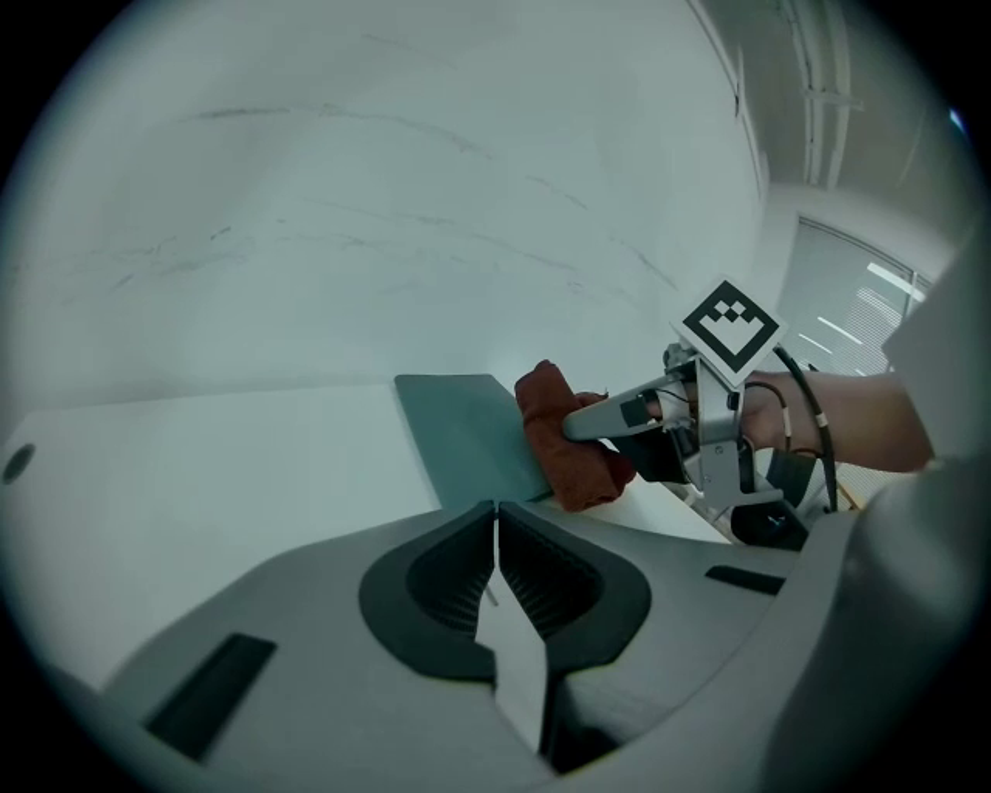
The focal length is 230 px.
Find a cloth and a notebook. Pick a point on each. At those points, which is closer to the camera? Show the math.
Cloth: at (562, 448), depth ≈ 20.5 cm
Notebook: at (460, 437), depth ≈ 24.0 cm
Comparison: 20.5 < 24.0
Closer: cloth
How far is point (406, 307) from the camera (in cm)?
27.1
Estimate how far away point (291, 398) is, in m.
0.22
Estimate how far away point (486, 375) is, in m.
0.38
